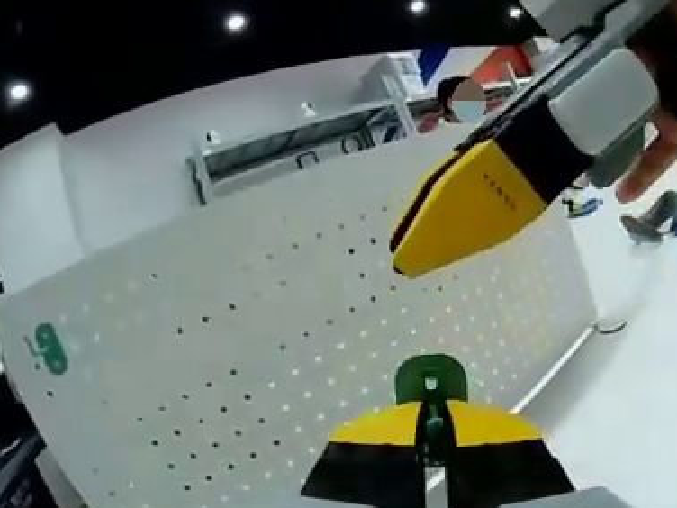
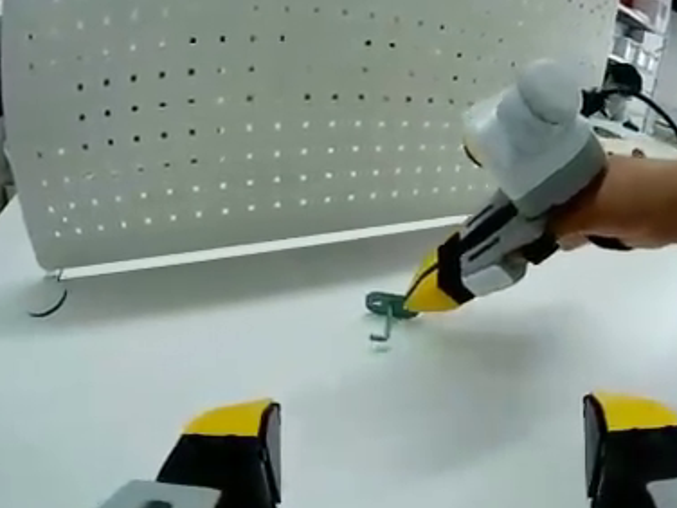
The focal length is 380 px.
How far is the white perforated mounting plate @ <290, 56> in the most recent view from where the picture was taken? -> 292 mm
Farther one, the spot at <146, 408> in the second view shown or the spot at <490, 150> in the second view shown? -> the spot at <146, 408> in the second view shown
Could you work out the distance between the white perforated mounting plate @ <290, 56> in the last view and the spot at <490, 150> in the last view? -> 197 mm
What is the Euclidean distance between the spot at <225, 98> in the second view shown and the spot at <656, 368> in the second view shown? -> 444 mm
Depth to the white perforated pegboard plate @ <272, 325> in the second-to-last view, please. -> 339 mm
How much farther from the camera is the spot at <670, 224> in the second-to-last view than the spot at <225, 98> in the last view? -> 341 mm
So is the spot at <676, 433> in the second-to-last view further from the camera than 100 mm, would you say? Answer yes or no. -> yes
